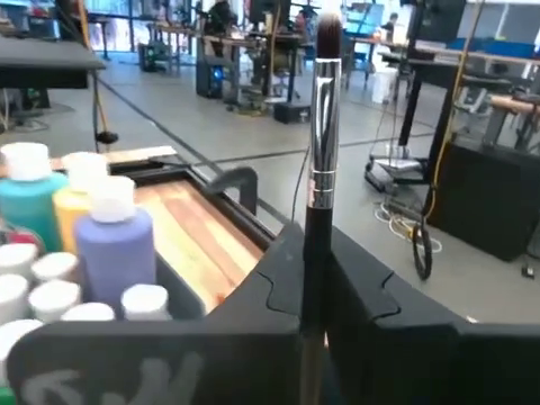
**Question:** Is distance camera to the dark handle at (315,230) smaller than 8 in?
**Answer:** Yes

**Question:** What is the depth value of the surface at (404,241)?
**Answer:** Somewhere near 87 in.

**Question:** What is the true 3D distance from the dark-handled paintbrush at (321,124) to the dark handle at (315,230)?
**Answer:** Around 1 in.

